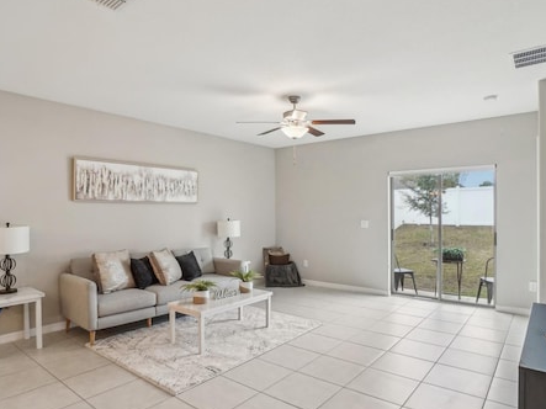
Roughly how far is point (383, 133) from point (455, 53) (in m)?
3.08

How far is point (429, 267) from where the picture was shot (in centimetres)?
585

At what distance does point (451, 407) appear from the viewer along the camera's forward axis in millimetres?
2580

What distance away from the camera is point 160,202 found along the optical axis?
544cm

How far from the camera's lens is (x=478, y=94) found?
4.18 metres

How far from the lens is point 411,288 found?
239 inches

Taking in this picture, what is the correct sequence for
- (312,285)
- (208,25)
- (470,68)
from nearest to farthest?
(208,25) → (470,68) → (312,285)

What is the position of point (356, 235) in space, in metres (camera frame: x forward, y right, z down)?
(6.46, 1.50, 0.58)

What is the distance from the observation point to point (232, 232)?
612cm

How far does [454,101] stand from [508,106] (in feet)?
2.69

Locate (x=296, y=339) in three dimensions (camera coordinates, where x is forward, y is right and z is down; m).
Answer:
(3.98, 0.26, 1.52)

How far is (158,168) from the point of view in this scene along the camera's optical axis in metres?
5.40

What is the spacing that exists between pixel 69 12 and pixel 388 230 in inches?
204

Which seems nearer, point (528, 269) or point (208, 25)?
point (208, 25)

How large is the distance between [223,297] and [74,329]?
190cm

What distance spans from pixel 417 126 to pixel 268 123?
233 centimetres

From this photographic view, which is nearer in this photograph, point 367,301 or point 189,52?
point 189,52

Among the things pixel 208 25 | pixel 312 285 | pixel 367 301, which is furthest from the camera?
pixel 312 285

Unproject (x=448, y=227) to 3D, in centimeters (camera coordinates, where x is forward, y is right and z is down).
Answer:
(562, 273, 37)

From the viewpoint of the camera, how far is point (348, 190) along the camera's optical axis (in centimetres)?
659

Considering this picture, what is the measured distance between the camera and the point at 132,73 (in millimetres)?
3584

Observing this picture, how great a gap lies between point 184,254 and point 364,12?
403cm

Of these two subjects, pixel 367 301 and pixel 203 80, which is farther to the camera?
pixel 367 301
